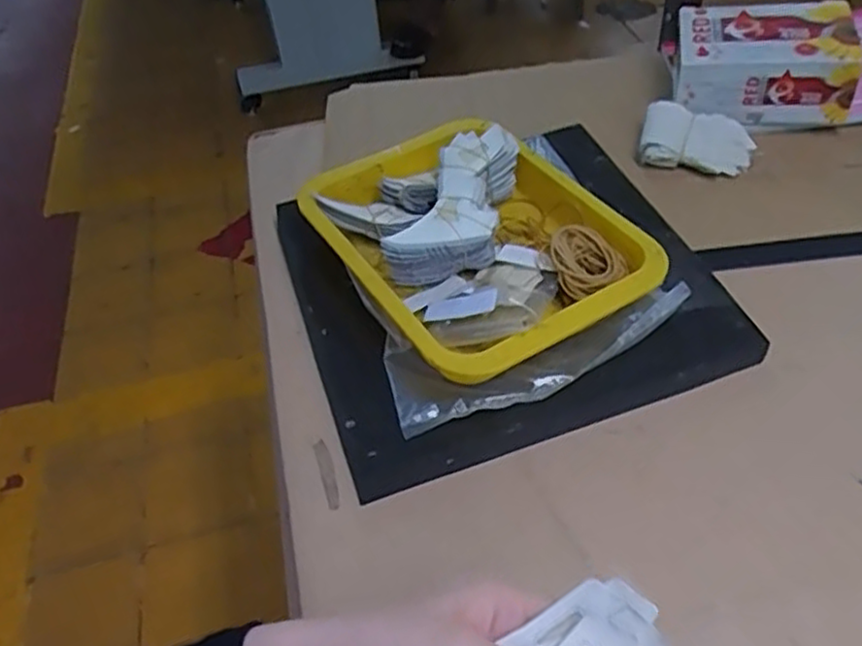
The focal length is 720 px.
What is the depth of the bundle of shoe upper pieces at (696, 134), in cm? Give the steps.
Edge pixels: (641, 130), (756, 149)
True size ≈ 11.0 cm
Size in pixels = √((756 − 641)² + (149 − 130)²) = 117 px
Distance from the camera = focal length × true size ÷ size in pixels = 720 × 11.0 ÷ 117 = 67.7 cm
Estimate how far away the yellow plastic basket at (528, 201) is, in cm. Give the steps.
Edge pixels: (296, 198), (668, 267)
True size ≈ 29.7 cm
Size in pixels = √((668 − 296)² + (267 − 198)²) = 378 px
Distance from the camera = focal length × true size ÷ size in pixels = 720 × 29.7 ÷ 378 = 56.6 cm
